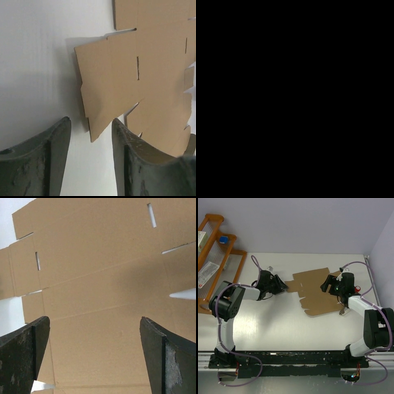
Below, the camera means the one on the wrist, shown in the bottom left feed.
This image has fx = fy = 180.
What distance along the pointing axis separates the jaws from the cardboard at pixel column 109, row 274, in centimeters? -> ~8.9 cm.
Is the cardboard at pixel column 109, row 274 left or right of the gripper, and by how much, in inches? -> Right: 0.6 in.
